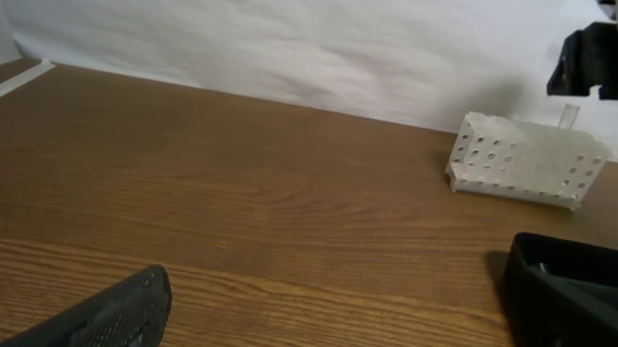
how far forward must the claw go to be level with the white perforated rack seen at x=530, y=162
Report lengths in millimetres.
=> about 354 mm
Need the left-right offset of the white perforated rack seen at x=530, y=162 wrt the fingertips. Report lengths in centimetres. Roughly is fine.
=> right: 23 cm
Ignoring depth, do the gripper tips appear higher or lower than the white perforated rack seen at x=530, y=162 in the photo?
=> lower
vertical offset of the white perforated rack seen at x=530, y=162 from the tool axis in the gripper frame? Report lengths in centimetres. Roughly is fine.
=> down: 14 cm
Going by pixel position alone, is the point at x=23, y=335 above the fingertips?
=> no
